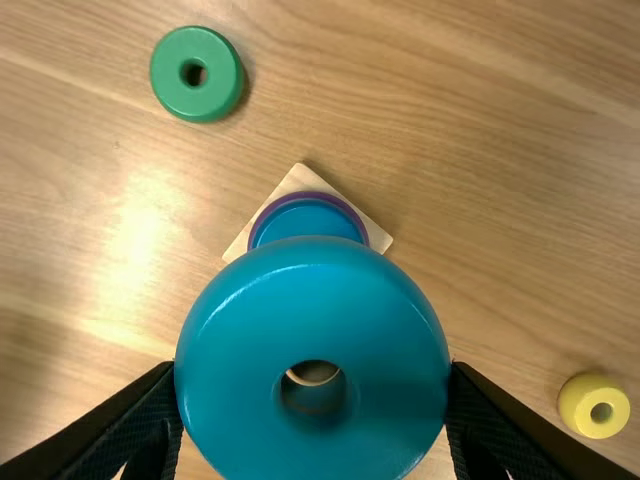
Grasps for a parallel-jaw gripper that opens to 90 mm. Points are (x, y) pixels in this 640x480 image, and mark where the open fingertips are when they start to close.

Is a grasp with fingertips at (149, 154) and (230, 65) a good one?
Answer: No

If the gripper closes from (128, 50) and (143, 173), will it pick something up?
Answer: No

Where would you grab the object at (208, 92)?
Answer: [[160, 124], [242, 34]]

